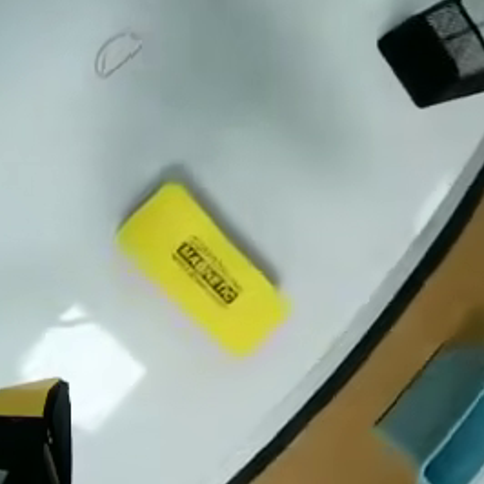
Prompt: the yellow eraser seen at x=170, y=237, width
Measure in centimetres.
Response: 5 cm

